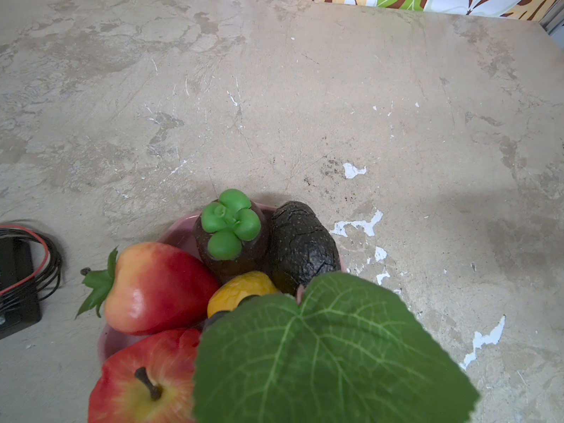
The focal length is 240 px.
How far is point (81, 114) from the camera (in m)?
0.258
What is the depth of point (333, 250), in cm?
18.2
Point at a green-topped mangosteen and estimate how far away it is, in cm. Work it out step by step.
Location: (232, 225)
Edge pixels: (206, 206), (259, 267)
Size in the image = sqrt((259 - 206)**2 + (267 - 206)**2) = 81 px
Physical size ~ 6.1 cm
Distance from the camera = focal length * physical size / size in the image = 240 * 6.1 / 81 = 18.1 cm
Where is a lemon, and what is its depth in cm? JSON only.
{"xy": [251, 284], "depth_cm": 17.3}
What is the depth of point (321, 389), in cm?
6.1
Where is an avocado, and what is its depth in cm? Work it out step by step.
Location: (303, 249)
Edge pixels: (270, 260), (326, 229)
Size in the image = sqrt((326 - 270)**2 + (260 - 229)**2) = 64 px
Physical size ~ 4.8 cm
Distance from the camera = focal length * physical size / size in the image = 240 * 4.8 / 64 = 18.0 cm
